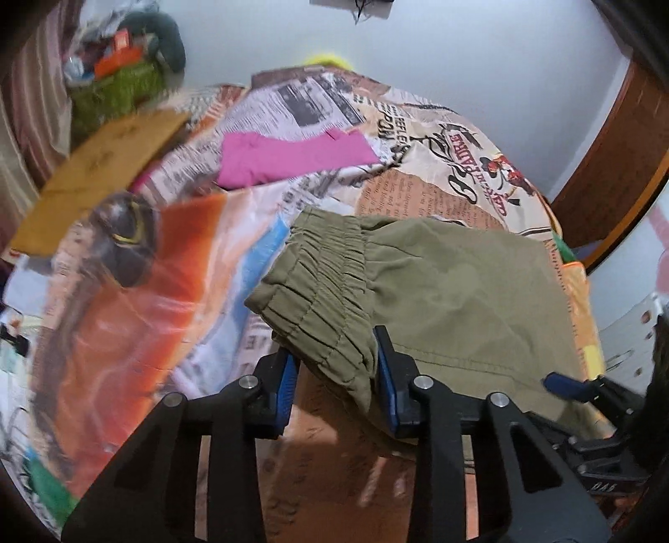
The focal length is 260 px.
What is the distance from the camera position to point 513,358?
166 millimetres

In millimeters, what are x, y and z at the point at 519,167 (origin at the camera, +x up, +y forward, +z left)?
(818, 1563, -1478)

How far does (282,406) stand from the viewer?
0.076m

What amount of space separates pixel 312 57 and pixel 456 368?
60.07 inches

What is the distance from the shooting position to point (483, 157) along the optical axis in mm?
485

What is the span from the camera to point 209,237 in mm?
262

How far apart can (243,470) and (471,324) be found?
0.182m

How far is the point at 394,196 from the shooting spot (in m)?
0.337

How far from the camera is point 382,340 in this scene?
0.357 feet

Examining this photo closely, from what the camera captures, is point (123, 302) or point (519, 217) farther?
point (519, 217)

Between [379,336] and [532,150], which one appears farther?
[532,150]

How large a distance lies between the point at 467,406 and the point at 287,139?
51.7 cm

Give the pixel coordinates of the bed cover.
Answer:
(418, 138)

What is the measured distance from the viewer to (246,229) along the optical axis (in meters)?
0.283

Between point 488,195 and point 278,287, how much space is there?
1.538 ft

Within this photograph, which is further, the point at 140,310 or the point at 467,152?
the point at 467,152

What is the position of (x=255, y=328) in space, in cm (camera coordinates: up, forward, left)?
(-4.5, 18.4, 6.1)

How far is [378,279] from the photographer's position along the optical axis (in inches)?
6.99
